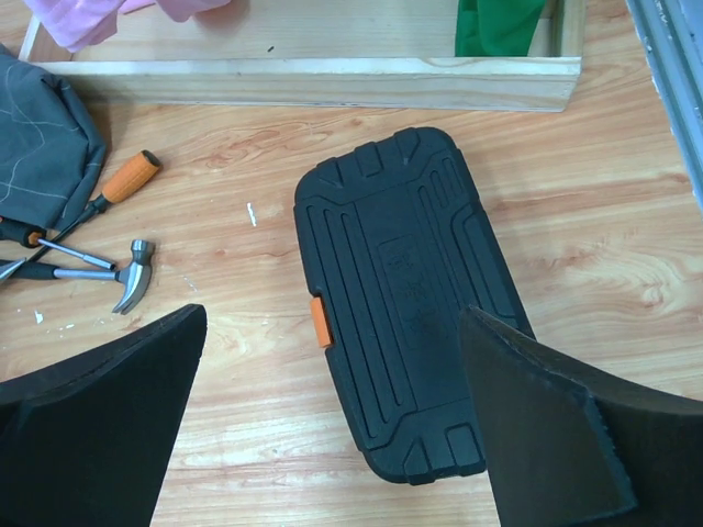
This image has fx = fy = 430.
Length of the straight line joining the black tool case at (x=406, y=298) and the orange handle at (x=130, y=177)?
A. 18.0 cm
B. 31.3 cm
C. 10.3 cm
B
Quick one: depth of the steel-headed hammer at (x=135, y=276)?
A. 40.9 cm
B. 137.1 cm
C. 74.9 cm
A
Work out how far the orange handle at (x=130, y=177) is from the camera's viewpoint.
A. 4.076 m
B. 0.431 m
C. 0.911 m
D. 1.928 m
B
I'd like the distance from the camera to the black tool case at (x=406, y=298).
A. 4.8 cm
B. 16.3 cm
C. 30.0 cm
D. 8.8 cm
C
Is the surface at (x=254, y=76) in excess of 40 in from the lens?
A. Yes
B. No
B
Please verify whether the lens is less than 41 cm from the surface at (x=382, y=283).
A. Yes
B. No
A
